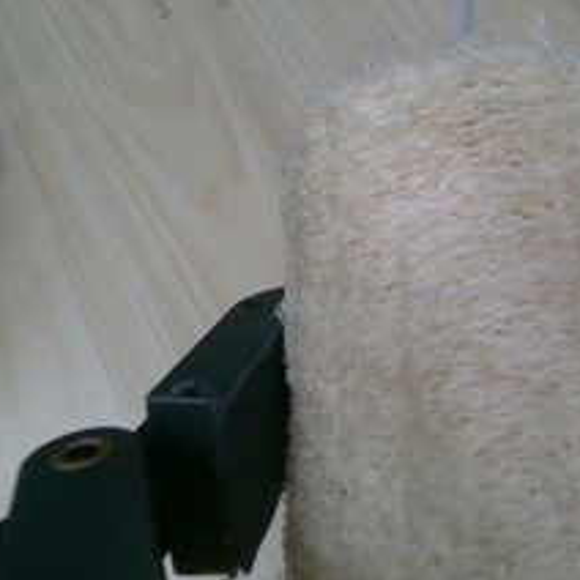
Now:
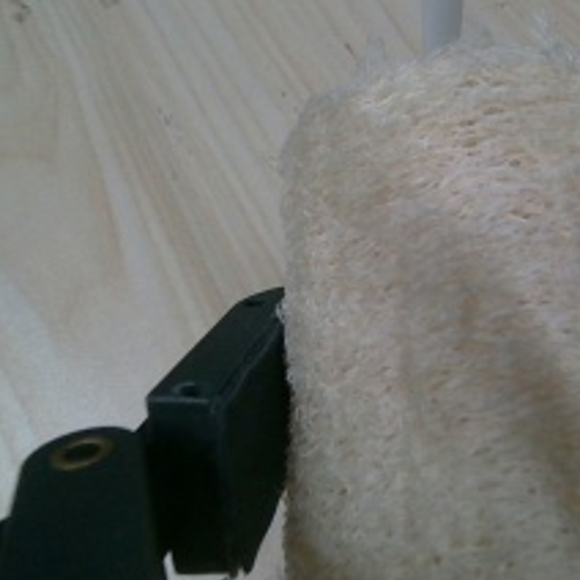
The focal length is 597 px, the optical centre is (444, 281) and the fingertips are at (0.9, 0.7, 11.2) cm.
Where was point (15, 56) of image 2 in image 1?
[162, 41]
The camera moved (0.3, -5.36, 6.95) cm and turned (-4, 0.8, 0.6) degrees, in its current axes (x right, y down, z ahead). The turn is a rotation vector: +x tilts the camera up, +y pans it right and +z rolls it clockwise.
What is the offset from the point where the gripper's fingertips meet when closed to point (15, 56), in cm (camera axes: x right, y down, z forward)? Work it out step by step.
In image 1: (162, 41)
Lens distortion: small
Corrected for the turn = (162, 41) rotated by (4, -0.8, -0.6) degrees = (140, -8)
Shift in x = 140 - 15 = 125 px
Pixels from centre = 140 - 444 = -304 px
Depth = (focal length * move right - pixels from centre * move ahead) / shift = (597 * 0.3 - (-304) * 6.95) / 125 = (179.1 - (-2112.8)) / 125 = 2291.9 / 125 = 18.3 cm
Right of the camera ≈ -13.3 cm
Down from the camera ≈ -7.0 cm
Offset = (right, down, depth) - fingertips = (-13.3, -7.0, 18.3) - (0.9, 0.7, 11.2) = (-14.2, -7.7, 7.1) cm
If I closed now, would that point be between the fingertips? no
